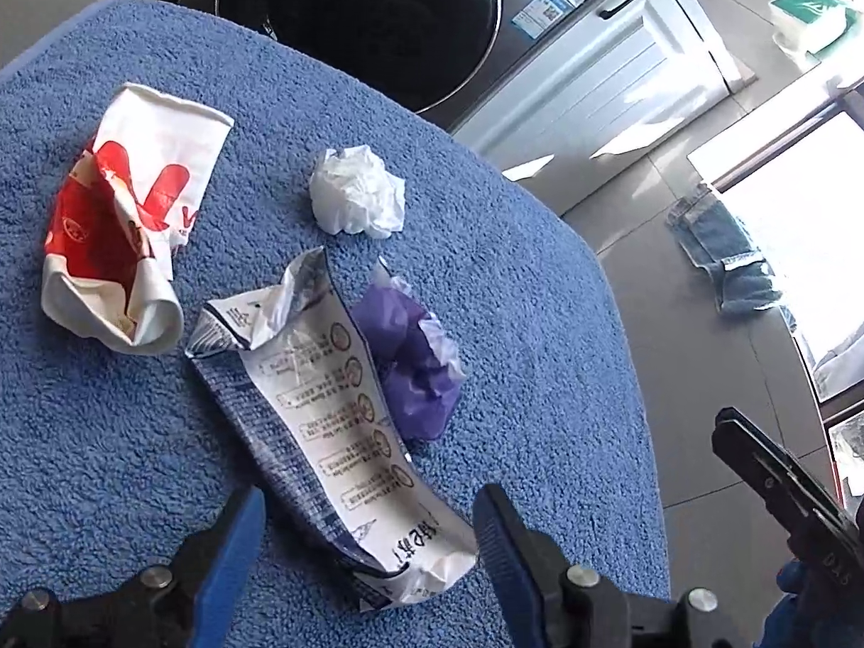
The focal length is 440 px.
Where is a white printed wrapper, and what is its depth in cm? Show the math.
Pixel: (314, 422)
Opposite edges: (266, 478), (387, 413)
Apparent size = sqrt((387 - 266)^2 + (478 - 413)^2) = 137 px
Actual size ≈ 4.8 cm
Distance from the camera = focal length * actual size / apparent size = 440 * 4.8 / 137 = 15.4 cm
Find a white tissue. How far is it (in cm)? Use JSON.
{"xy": [353, 191], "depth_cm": 19.6}
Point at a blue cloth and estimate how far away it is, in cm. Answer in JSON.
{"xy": [38, 435], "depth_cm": 11.0}
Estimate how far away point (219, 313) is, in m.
0.152
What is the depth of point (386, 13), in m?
0.538
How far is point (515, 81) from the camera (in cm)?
69.0
